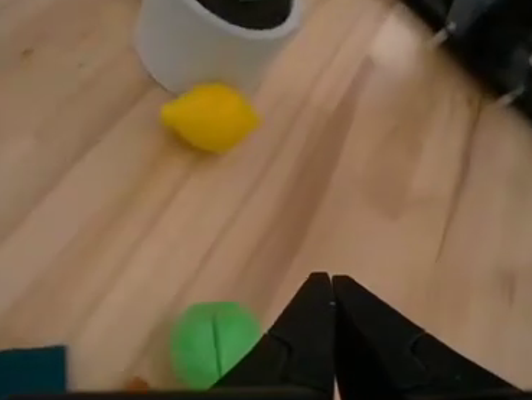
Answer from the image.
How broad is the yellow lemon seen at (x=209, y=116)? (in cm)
I'd say 4.3 centimeters.

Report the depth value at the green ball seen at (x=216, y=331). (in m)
The green ball seen at (x=216, y=331) sits about 0.229 meters away.

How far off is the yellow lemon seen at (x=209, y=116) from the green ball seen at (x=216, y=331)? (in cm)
It comes to 13.3 centimeters.

